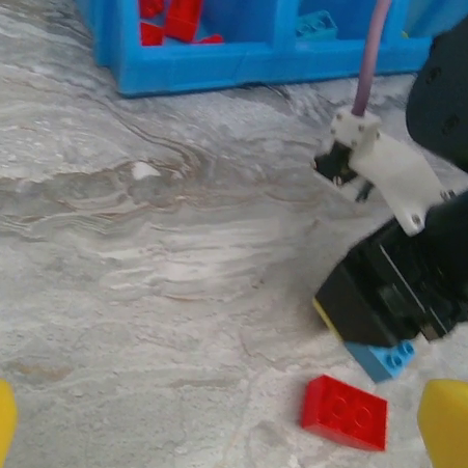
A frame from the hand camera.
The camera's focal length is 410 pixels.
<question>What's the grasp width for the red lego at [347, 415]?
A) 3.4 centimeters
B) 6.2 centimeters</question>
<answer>A) 3.4 centimeters</answer>
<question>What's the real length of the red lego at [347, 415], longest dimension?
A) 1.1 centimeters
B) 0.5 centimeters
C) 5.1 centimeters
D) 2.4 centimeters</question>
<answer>C) 5.1 centimeters</answer>
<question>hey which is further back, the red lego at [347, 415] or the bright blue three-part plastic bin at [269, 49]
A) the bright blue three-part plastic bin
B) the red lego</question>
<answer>A) the bright blue three-part plastic bin</answer>
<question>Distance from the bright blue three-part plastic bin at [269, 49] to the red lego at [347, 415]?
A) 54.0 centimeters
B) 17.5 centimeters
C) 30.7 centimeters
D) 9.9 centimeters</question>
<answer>C) 30.7 centimeters</answer>
